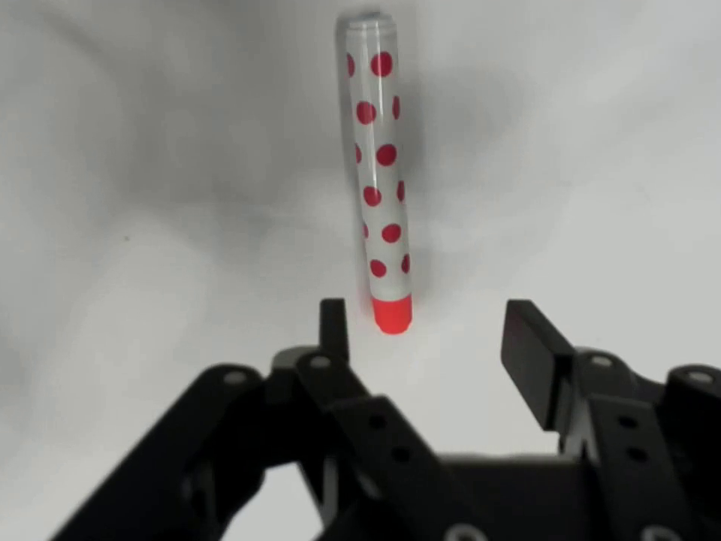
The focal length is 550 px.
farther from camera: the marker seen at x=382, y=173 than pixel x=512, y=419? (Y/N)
N
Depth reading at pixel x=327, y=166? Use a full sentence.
Pixel x=327, y=166 appears at a camera distance of 8in.
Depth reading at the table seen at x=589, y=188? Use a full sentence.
Seen from the camera, the table seen at x=589, y=188 lies at a depth of 10in.
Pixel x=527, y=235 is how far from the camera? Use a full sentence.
Pixel x=527, y=235 lies at roughly 10in from the camera.
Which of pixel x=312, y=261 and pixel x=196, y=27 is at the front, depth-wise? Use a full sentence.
Of pixel x=196, y=27 and pixel x=312, y=261, the one nearer the lens is pixel x=196, y=27.
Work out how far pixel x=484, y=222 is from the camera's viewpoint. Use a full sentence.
The estimated depth of pixel x=484, y=222 from the camera is 9in.
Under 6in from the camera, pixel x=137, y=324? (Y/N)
N
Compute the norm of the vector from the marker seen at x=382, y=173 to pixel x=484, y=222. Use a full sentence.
Going straight from the marker seen at x=382, y=173 to pixel x=484, y=222 covers 2in.
